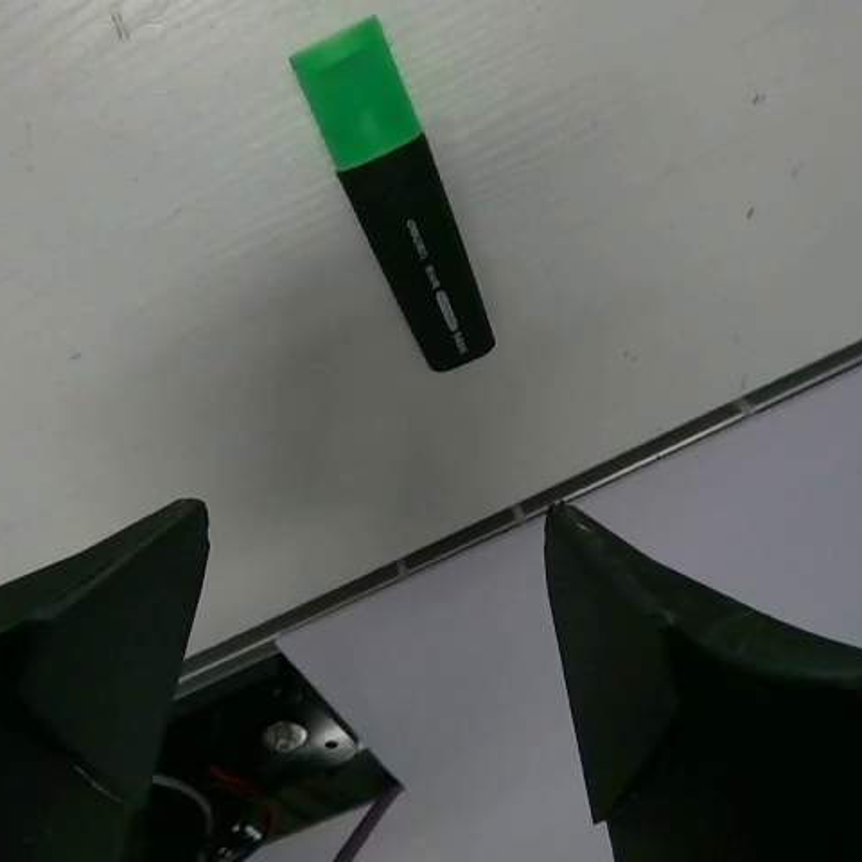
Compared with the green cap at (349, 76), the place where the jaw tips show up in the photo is lower.
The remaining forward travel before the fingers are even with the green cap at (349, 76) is 0.11 meters.
